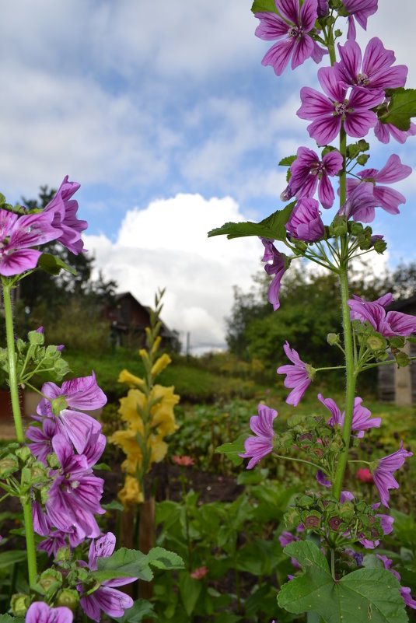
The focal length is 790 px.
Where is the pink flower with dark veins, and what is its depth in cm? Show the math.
Location: (337, 108)
Edge pixels: (302, 105), (375, 113)
Size in the image = sqrt((375 - 302)^2 + (113 - 105)^2) = 73 px
True size: about 5.4 cm
Distance = focal length * true size / size in the image = 790 * 5.4 / 73 = 58.4 cm
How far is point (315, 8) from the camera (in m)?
0.581
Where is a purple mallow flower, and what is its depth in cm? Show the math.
Location: (74, 491)
Edge pixels: (62, 435), (86, 536)
Size in the image = sqrt((86 - 62)^2 + (536 - 435)^2) = 104 px
True size: about 6.1 cm
Distance = focal length * true size / size in the image = 790 * 6.1 / 104 = 46.3 cm
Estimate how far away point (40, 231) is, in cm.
46.8
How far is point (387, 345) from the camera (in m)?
0.555
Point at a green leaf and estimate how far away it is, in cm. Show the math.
Location: (258, 228)
Edge pixels: (208, 236), (288, 219)
Size in the image = sqrt((288 - 208)^2 + (236 - 219)^2) = 82 px
True size: about 5.6 cm
Distance = focal length * true size / size in the image = 790 * 5.6 / 82 = 54.0 cm
